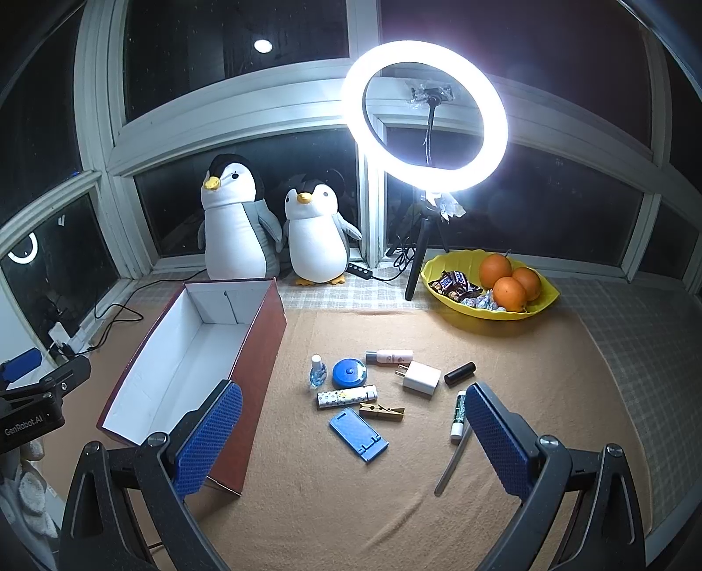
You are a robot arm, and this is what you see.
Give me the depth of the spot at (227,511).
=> about 23 centimetres
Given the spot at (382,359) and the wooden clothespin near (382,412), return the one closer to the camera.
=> the wooden clothespin near (382,412)
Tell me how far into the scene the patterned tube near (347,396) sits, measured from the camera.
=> about 35 centimetres
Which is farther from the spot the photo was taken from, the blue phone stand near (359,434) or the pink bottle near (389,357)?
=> the pink bottle
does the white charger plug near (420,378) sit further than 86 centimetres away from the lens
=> no
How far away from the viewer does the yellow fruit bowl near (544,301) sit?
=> about 46 centimetres
